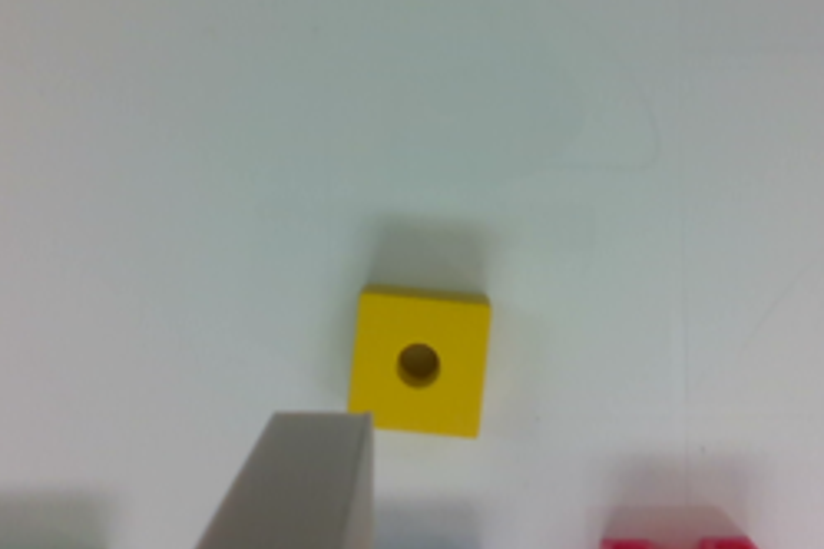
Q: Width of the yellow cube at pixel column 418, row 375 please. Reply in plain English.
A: Close to 4.7 cm.
